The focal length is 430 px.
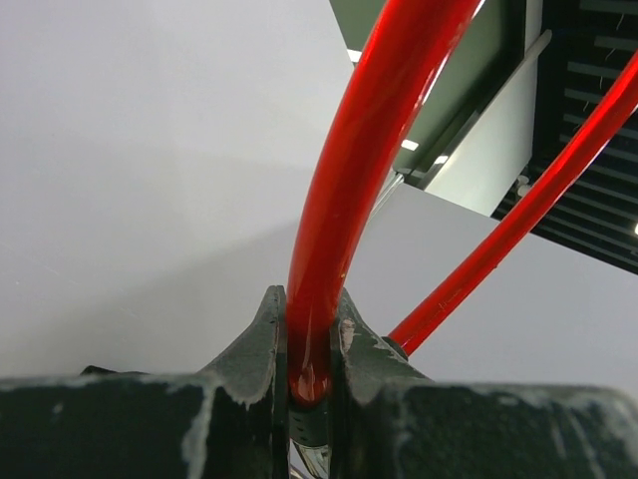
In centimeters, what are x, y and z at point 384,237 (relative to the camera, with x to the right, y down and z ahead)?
(17.6, -0.7, 116.6)

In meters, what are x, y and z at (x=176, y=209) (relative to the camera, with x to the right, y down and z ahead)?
(-0.260, -0.056, 0.786)

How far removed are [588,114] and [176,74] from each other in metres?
2.04

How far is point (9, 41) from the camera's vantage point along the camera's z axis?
1.695 feet

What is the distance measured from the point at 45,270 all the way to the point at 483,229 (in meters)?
0.94

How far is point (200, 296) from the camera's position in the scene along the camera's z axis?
91.7 centimetres

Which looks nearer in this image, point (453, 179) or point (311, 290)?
point (311, 290)

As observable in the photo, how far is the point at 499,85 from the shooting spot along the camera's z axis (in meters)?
1.77

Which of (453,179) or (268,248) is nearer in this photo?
(268,248)

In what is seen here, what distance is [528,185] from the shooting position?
2.58m

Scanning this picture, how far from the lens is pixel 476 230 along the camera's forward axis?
1.09 meters

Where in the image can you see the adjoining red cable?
[367,150]

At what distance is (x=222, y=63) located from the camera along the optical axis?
73.3 centimetres

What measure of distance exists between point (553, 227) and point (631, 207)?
0.56 m

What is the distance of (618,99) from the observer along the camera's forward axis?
0.505ft

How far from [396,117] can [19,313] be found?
760 millimetres

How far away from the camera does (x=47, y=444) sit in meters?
0.03

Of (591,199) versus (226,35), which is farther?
(591,199)
